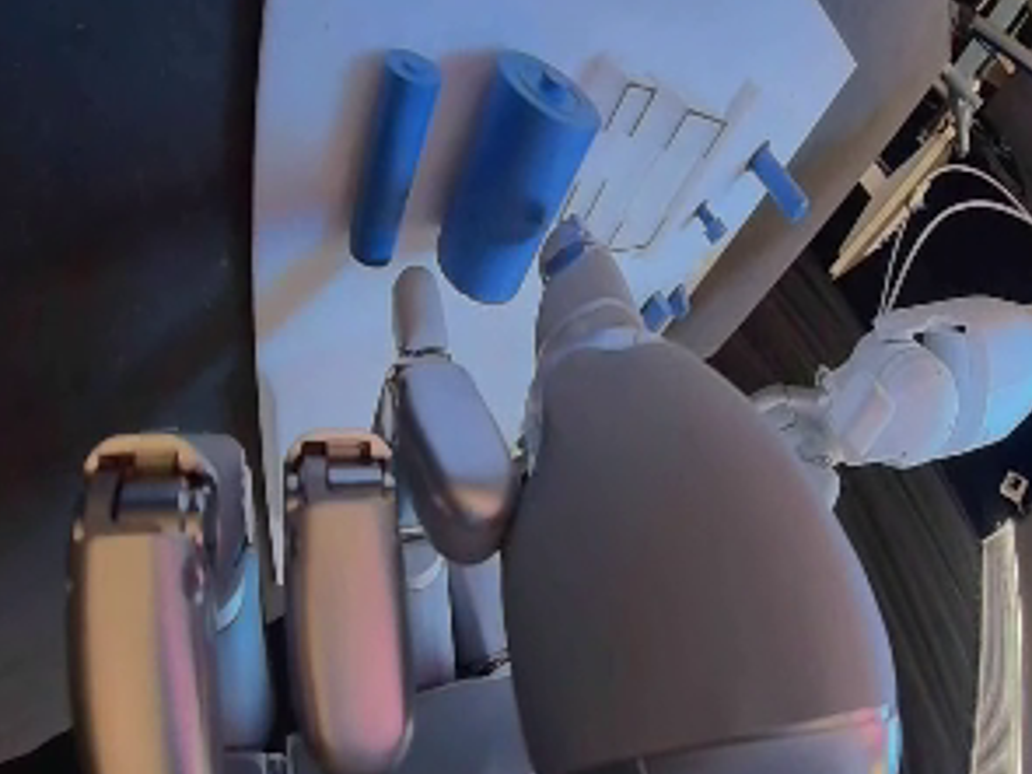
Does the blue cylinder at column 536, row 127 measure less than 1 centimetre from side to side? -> no
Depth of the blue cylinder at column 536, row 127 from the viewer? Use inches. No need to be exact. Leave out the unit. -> 5
